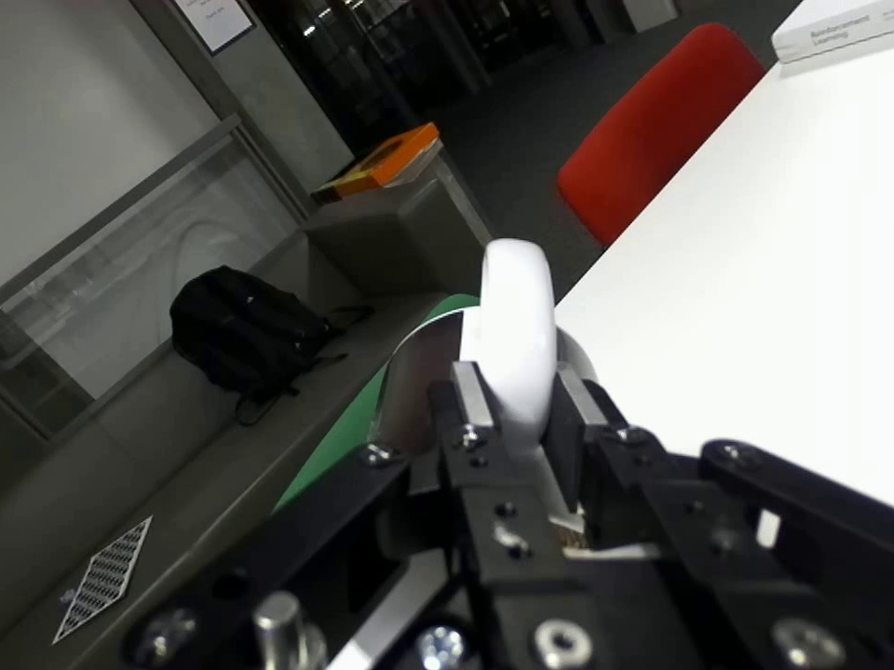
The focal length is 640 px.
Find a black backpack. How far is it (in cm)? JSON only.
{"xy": [248, 333], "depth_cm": 185.1}
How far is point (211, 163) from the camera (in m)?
2.558
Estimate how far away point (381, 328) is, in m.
1.764
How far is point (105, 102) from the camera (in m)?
2.409
